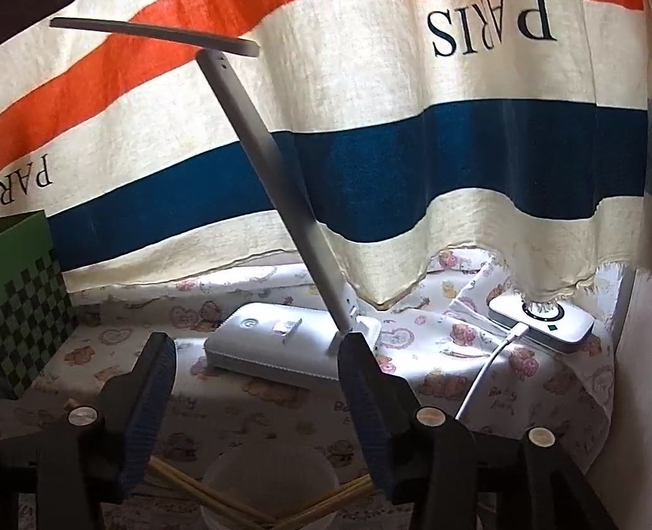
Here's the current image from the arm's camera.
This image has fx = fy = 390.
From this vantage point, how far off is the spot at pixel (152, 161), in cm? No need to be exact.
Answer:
31
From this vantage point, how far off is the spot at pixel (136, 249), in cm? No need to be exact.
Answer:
34
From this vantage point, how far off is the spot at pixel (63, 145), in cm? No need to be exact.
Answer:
31
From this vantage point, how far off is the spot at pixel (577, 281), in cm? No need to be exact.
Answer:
21
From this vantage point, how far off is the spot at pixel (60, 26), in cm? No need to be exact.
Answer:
24
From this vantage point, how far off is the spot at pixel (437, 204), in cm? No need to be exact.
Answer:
28
